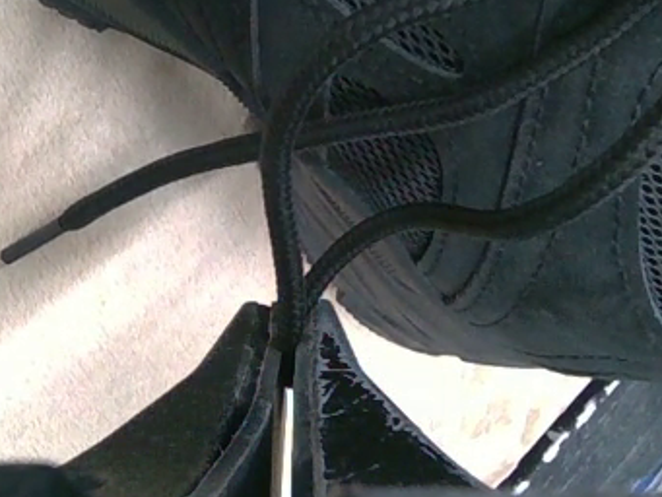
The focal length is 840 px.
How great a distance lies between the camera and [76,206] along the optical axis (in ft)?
0.527

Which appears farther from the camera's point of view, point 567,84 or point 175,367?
point 175,367

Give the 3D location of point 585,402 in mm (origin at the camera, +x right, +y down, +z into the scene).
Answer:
(91, 55, 305)

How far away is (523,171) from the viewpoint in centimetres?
12.1

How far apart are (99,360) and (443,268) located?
7.7 cm

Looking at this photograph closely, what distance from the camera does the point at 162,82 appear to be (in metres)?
0.165

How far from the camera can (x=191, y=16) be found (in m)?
0.120

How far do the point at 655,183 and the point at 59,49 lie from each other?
0.343 ft

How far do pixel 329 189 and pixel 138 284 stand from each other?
0.056 m

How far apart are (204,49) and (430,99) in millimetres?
36

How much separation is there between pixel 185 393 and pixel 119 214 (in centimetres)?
7.8

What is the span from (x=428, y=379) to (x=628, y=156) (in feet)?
0.481

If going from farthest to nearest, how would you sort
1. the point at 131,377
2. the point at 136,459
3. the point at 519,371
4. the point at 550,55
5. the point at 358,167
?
the point at 519,371 > the point at 131,377 > the point at 358,167 > the point at 550,55 > the point at 136,459

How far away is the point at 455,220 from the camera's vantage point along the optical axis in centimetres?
12.3

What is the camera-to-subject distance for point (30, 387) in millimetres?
168

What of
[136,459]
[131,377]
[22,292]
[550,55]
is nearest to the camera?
[136,459]

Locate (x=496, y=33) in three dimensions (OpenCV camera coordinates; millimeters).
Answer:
(22, -28, 108)

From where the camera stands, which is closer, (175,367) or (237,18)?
(237,18)

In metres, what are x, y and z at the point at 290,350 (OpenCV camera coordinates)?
(-0.006, 0.014, 0.117)

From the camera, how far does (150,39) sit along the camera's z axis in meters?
0.137

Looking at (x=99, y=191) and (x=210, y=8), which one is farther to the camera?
(x=99, y=191)

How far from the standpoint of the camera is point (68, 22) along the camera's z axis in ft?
0.490

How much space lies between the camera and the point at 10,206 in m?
0.154
